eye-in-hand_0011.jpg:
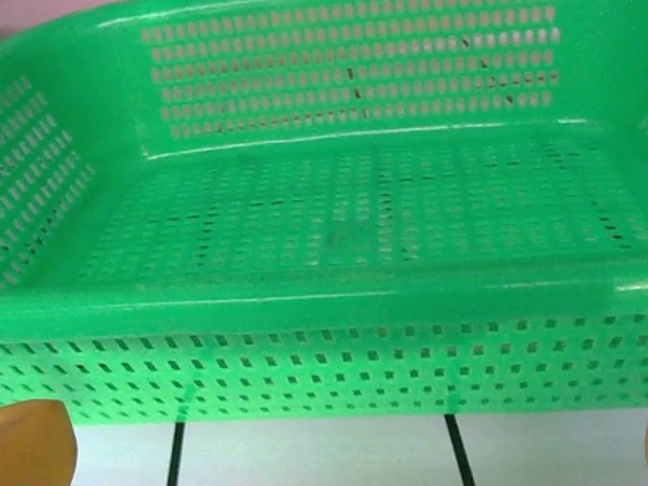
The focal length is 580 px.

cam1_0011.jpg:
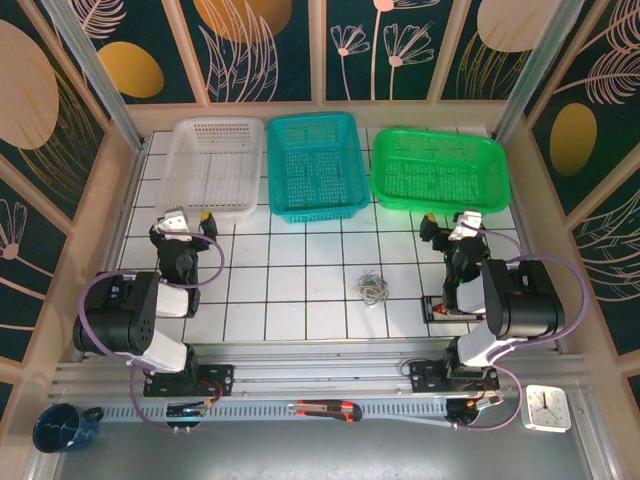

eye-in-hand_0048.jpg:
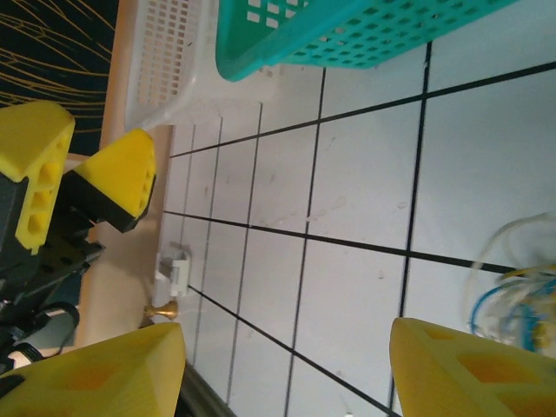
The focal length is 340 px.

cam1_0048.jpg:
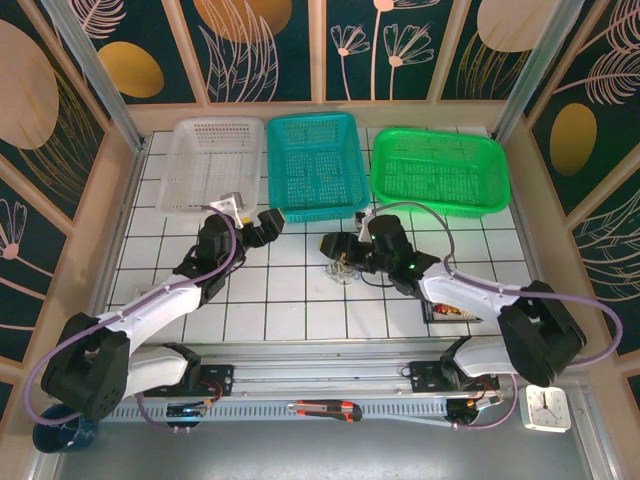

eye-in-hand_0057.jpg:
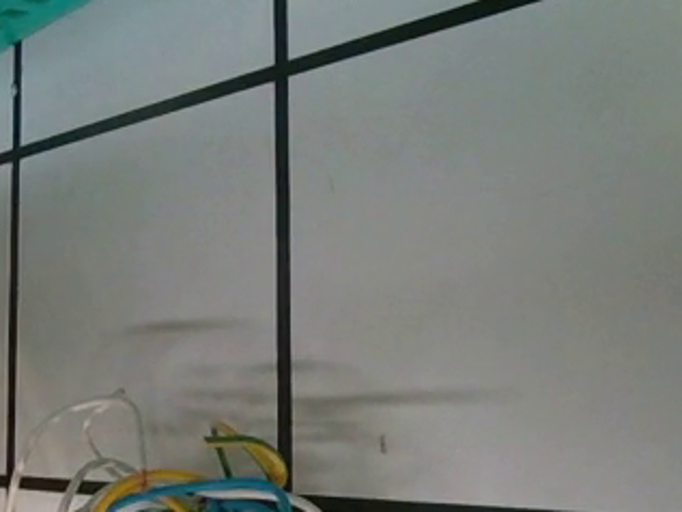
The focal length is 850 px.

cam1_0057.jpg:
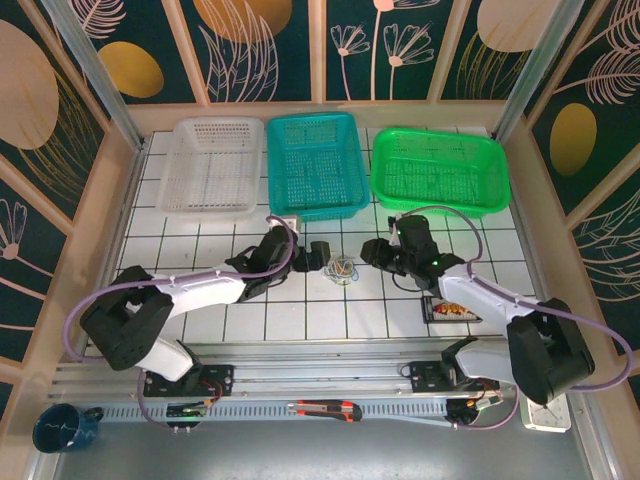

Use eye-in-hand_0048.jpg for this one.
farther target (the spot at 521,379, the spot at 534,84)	spot at 534,84
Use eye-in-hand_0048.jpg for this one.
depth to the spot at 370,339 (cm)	23
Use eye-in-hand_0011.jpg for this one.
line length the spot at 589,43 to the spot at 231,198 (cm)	22
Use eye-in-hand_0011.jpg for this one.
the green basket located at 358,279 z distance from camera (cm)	13
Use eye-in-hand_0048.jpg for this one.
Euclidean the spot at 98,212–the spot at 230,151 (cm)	20
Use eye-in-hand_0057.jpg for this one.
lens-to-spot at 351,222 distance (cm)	19
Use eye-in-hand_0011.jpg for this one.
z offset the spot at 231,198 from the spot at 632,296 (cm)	21
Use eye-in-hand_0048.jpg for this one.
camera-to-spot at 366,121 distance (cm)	25
